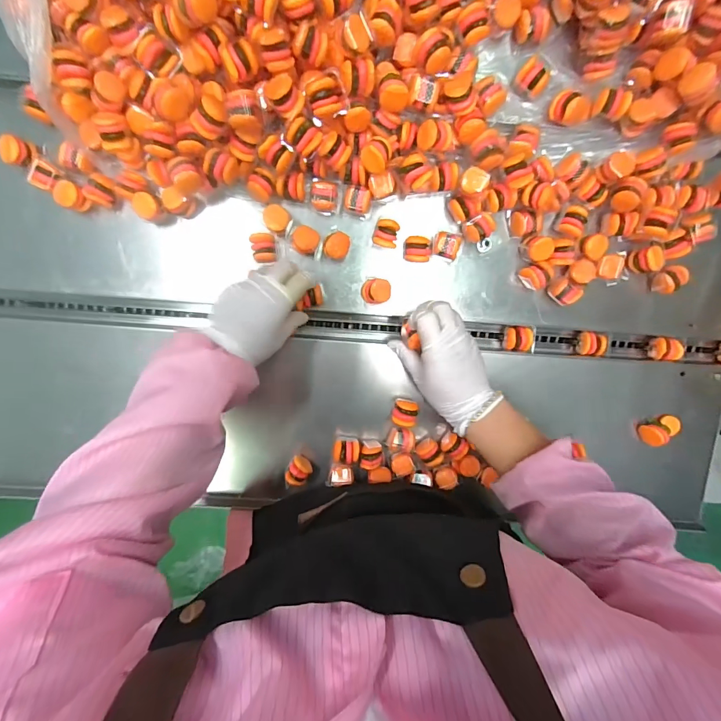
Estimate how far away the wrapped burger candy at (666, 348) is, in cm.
52.3
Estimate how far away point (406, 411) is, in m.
0.492
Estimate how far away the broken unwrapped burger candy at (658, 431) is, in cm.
52.8
